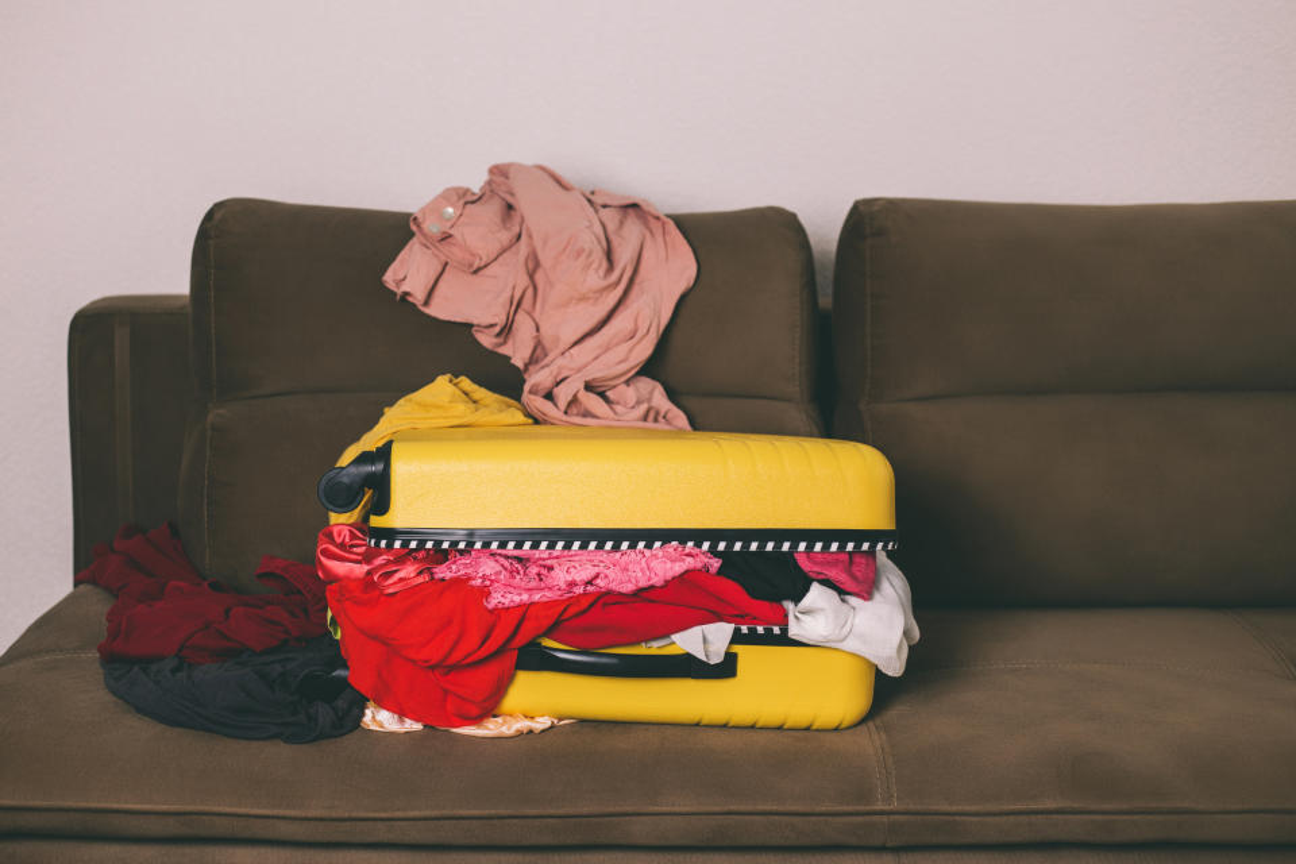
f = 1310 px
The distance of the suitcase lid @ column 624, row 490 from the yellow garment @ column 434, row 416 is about 1.0 ft.
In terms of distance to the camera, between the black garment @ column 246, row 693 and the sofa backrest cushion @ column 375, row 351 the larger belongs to the sofa backrest cushion.
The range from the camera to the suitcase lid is 4.0 ft.
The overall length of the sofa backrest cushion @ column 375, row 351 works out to 2.4 ft.
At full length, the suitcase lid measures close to 1.7 ft.
